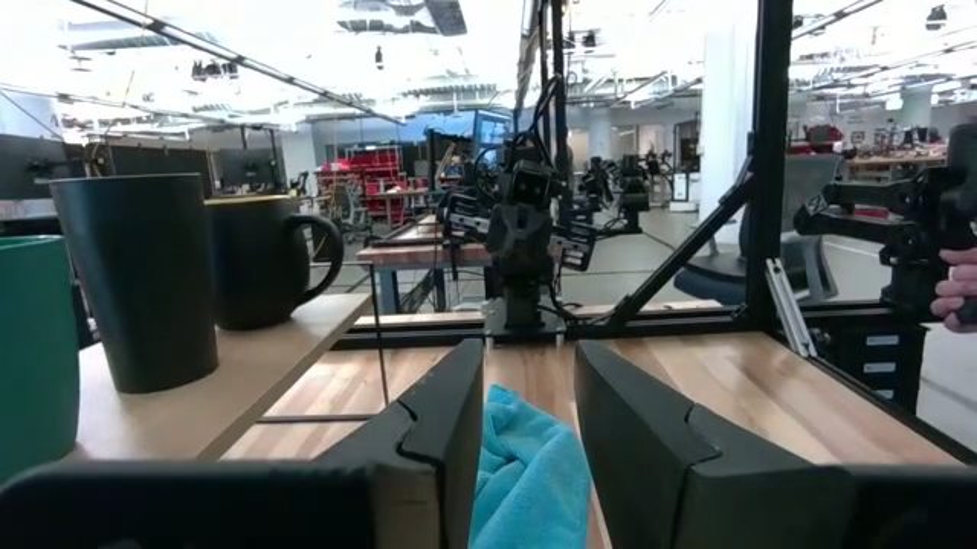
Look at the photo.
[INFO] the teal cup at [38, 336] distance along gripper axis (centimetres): 10
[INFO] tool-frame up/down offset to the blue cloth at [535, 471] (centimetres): 22 down
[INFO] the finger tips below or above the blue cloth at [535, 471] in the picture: above
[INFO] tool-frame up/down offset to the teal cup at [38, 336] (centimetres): 4 down
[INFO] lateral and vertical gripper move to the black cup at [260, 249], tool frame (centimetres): 20 to the left; 6 down
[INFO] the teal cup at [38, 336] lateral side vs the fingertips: left
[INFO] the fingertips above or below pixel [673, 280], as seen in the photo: below
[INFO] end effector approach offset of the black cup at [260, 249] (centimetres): 29
